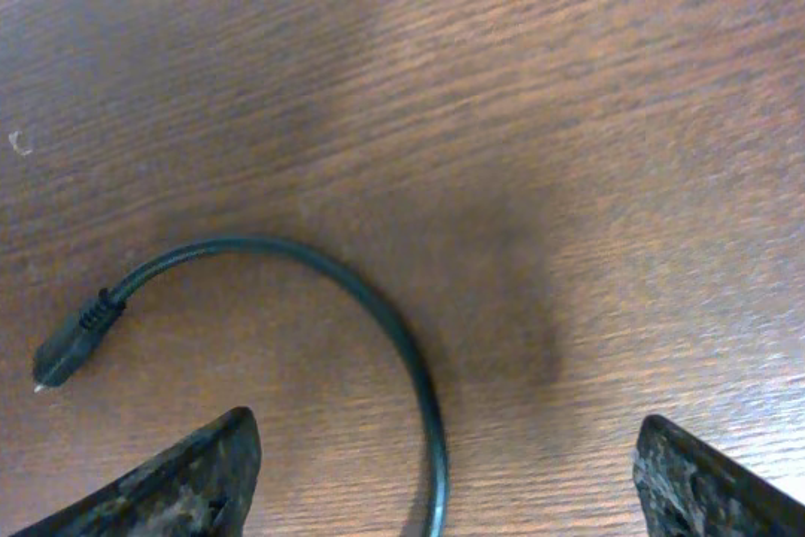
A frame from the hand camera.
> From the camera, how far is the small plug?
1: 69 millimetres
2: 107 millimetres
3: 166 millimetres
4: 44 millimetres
3
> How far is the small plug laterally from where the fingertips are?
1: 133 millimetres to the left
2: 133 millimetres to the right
1
